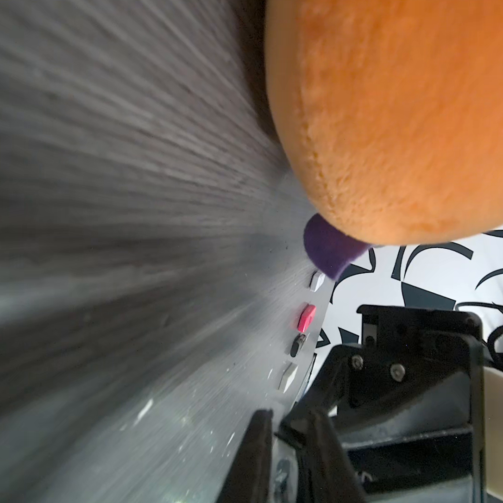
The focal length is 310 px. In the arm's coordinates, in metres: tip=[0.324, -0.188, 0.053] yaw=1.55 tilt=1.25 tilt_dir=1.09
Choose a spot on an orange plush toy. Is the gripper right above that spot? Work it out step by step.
Orange plush toy: at (450, 100)
Spot straight below the gripper: (178, 382)
Gap right in the image ≈ 0.045 m
Gap up in the image ≈ 0.078 m
Image right, in the arm's axes = (cos(yaw), sin(yaw)) = (cos(1.55), sin(1.55)) = (0.021, 1.000)
Image up, in the arm's axes = (-sin(yaw), cos(yaw)) = (-1.000, 0.021)
Move = gap right × image right + gap up × image up = 0.045 × (0.021, 1.000) + 0.078 × (-1.000, 0.021) = (-0.077, 0.047) m
Target = tip + move = (0.324, -0.188) + (-0.077, 0.047) = (0.247, -0.141) m
Distance to move = √((-0.077)² + 0.047²) = 0.090 m
Lined up (within 0.02 m)? 0.090 ≥ 0.02, so no
